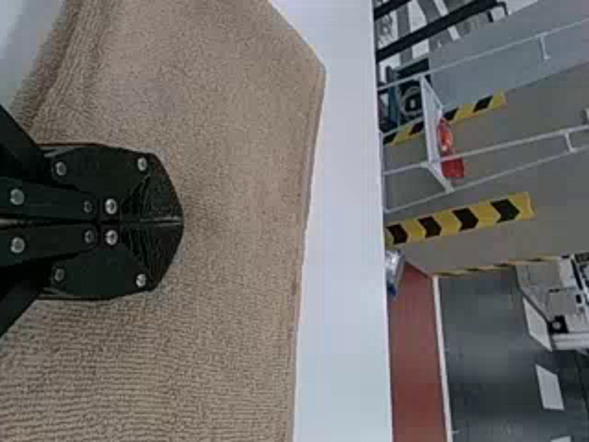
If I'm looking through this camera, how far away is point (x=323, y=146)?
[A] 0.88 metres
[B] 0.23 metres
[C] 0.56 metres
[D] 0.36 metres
D
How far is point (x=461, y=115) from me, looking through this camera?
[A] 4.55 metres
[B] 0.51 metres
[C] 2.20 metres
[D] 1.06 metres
C
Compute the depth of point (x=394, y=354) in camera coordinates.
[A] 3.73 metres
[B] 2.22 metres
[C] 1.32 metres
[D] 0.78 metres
B
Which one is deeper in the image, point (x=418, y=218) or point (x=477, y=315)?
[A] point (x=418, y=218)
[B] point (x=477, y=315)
B
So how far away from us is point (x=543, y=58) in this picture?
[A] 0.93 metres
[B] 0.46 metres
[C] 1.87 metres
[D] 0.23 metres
C
